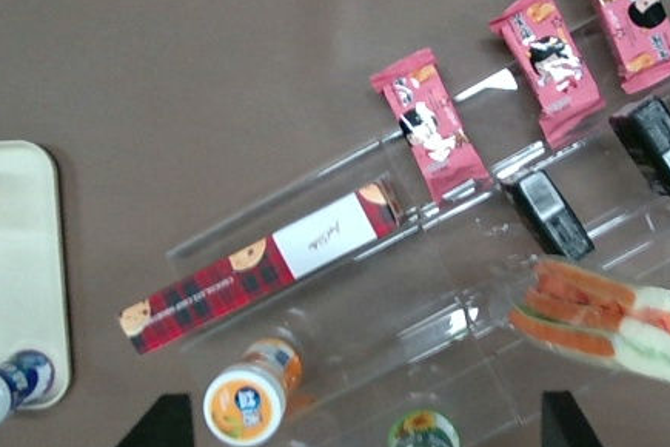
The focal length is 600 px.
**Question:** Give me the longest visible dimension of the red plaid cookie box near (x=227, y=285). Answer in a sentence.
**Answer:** Taking its longest dimension, the red plaid cookie box near (x=227, y=285) measures about 242 millimeters.

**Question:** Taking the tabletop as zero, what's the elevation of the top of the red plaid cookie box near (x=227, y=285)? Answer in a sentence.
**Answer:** The top of the red plaid cookie box near (x=227, y=285) is 115 millimeters above the tabletop.

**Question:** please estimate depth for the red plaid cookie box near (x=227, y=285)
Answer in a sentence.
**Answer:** The red plaid cookie box near (x=227, y=285) is at a depth of 468 millimeters.

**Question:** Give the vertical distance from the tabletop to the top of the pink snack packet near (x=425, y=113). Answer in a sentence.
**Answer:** The top of the pink snack packet near (x=425, y=113) is 68 millimeters above the tabletop.

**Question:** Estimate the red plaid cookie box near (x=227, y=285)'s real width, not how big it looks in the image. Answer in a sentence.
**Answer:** The estimated width of the red plaid cookie box near (x=227, y=285) is 42 millimeters.

